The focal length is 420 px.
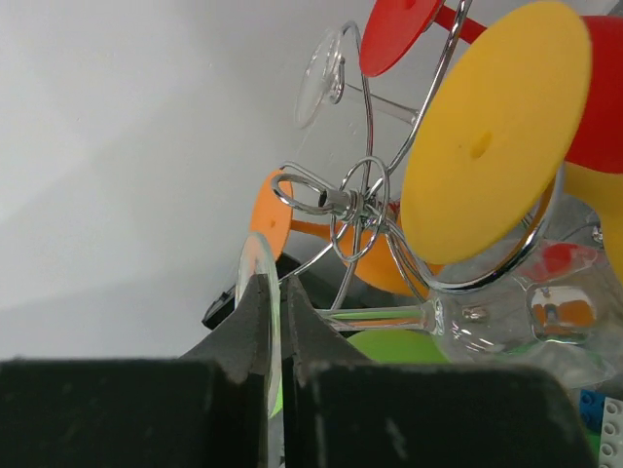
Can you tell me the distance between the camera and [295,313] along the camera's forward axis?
0.342ft

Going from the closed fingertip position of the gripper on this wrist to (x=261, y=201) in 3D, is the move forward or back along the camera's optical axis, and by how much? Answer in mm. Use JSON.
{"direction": "forward", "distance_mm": 185}

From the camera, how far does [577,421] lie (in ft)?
0.110

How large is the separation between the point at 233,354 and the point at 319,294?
591 millimetres

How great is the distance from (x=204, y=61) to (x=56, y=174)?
11.43 inches

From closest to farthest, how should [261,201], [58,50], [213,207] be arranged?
[261,201] < [58,50] < [213,207]

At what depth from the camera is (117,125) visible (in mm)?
564

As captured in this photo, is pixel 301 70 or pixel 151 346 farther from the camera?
pixel 151 346

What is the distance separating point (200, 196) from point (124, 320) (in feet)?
1.227

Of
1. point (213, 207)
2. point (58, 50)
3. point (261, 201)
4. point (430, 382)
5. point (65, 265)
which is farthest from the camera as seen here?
point (65, 265)

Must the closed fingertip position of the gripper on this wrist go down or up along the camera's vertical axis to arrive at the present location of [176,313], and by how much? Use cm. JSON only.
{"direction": "down", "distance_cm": 14.7}

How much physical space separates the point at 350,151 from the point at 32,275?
0.614 metres

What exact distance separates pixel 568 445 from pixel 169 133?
24.10 inches

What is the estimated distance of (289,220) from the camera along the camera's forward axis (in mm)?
285

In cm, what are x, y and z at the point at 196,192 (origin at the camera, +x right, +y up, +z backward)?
(-18.3, 6.5, -65.4)

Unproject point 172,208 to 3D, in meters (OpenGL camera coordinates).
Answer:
(-0.226, 0.042, -0.669)

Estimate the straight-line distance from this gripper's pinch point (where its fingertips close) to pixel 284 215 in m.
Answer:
0.145

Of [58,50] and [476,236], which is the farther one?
[58,50]

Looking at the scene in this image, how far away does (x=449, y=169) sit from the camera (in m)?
0.139

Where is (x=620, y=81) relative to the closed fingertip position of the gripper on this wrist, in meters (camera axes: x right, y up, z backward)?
(0.145, 0.083, -0.041)

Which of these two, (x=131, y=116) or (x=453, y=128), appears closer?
(x=453, y=128)

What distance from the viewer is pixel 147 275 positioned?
0.766 m

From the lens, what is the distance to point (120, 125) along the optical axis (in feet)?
1.851

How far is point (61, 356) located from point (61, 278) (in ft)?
0.909

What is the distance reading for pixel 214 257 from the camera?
2.475 feet

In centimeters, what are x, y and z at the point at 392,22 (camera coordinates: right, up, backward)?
(4.0, 10.3, -20.9)

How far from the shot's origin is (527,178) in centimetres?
10.7
